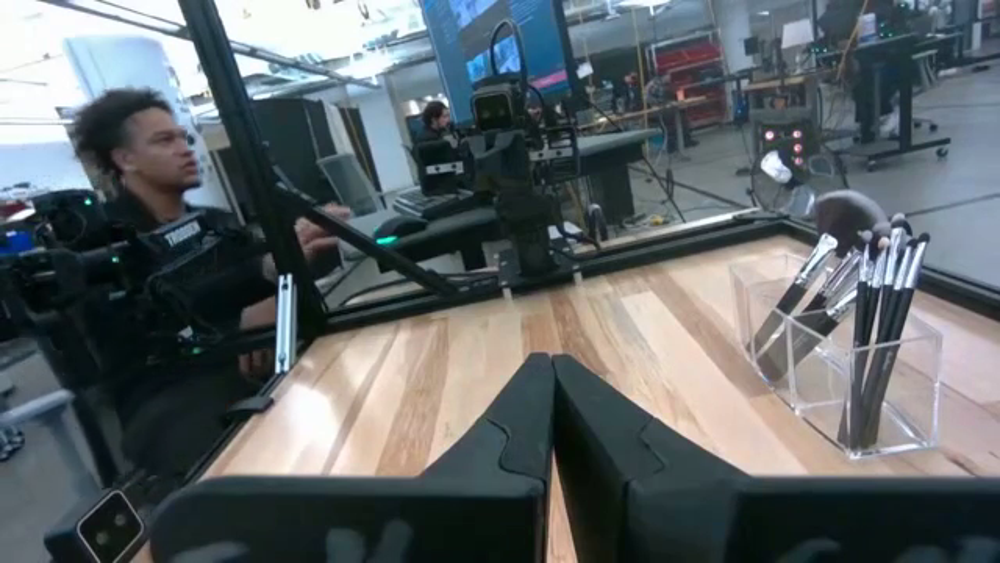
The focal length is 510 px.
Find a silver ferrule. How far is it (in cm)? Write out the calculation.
Location: (824, 249)
Edges: (801, 285), (832, 236)
Size in pixels = √((832 − 801)² + (285 − 236)²) = 58 px
Real size ≈ 4.5 cm
Depth = focal length × real size / size in pixels = 510 × 4.5 / 58 = 39.6 cm
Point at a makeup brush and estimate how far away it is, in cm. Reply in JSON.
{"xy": [883, 362], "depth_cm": 30.6}
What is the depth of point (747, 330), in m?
0.459
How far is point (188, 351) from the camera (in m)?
0.784
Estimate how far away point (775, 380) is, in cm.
39.6
